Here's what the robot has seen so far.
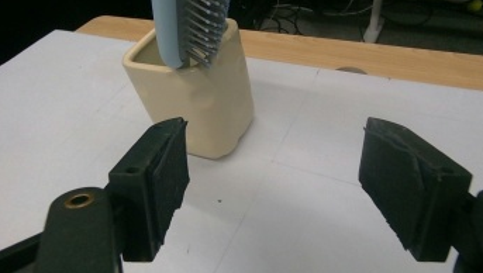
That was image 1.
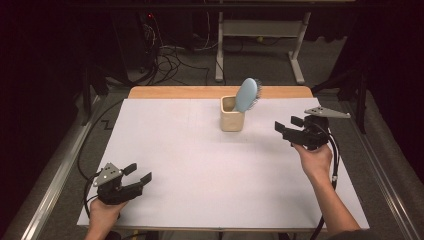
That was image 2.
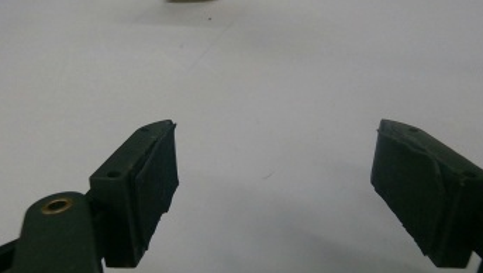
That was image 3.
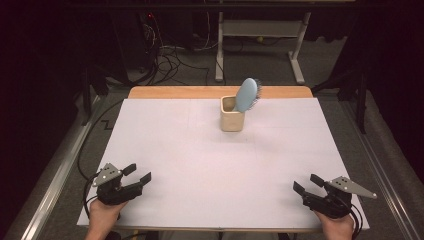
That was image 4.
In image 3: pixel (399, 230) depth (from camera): 12.1 cm
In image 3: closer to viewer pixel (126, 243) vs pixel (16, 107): Pixel (126, 243)
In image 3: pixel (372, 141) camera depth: 15.3 cm
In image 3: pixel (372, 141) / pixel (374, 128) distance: 0.9 cm
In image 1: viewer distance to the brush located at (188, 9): 17.6 cm
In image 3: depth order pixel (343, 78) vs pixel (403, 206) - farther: Pixel (343, 78)
